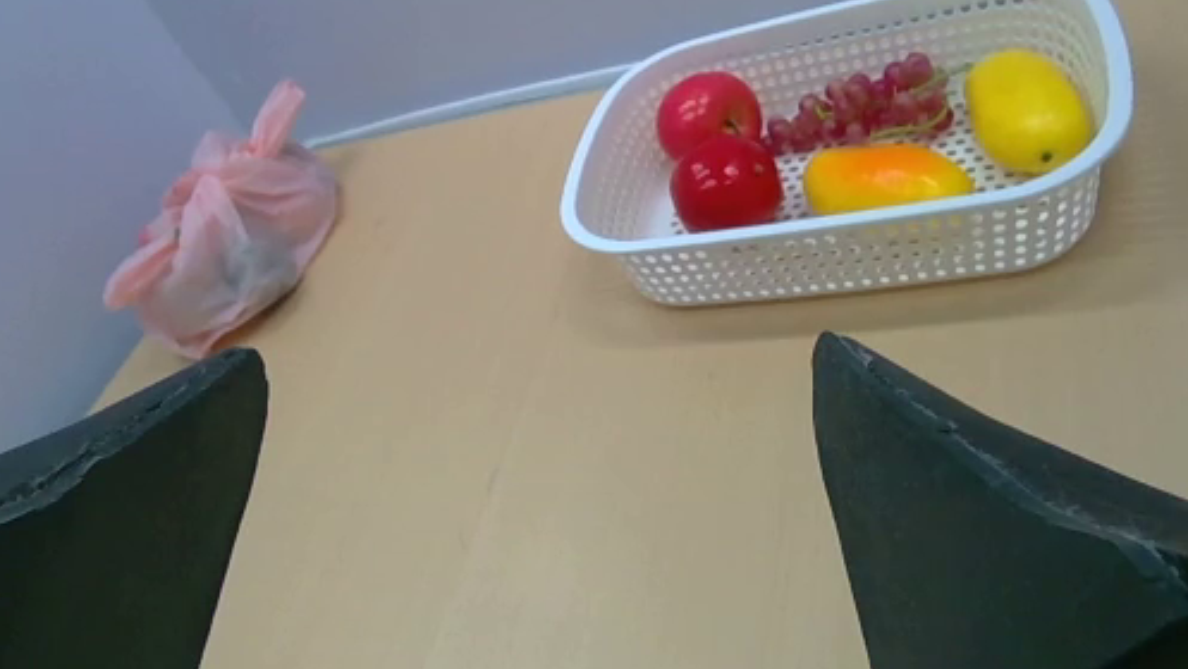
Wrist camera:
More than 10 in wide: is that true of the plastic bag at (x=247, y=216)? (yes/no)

no

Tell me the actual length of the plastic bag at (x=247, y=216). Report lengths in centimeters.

Around 24.5 cm, longest side.

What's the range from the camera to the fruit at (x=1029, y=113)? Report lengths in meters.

0.564 m, roughly.

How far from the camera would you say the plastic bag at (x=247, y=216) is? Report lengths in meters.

About 0.897 m.

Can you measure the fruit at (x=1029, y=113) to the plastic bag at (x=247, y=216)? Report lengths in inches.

That's roughly 26.4 in.

